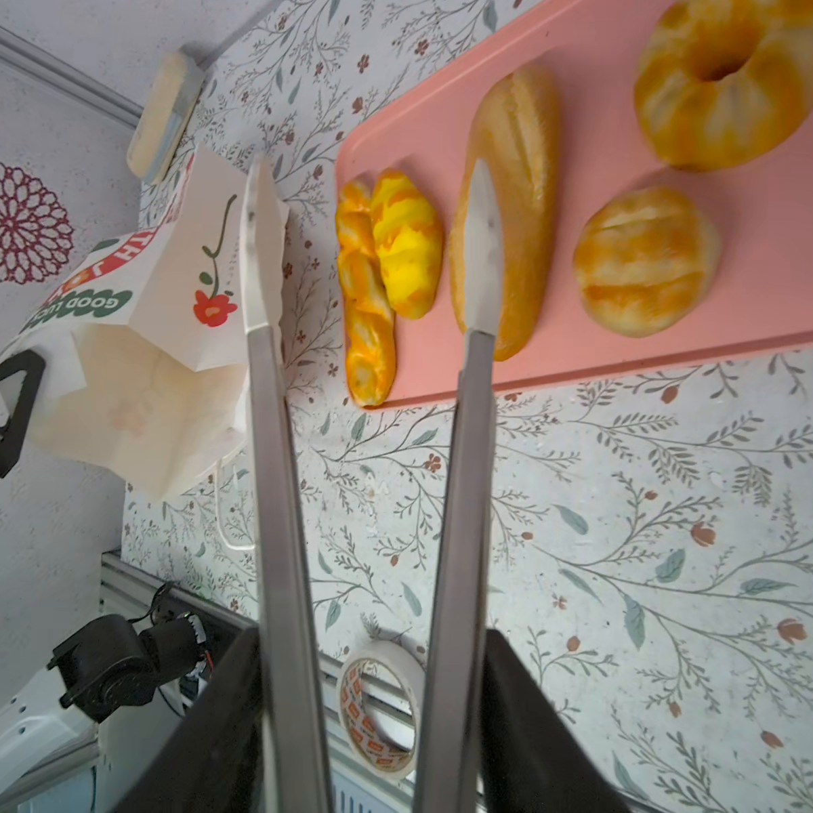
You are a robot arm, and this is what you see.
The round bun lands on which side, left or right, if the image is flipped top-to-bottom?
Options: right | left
right

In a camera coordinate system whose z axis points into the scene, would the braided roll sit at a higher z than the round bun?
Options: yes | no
yes

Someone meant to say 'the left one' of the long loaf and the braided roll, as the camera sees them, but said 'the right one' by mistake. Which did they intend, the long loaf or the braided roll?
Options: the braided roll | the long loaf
the braided roll

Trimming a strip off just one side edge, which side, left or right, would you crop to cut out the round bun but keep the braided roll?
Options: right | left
right

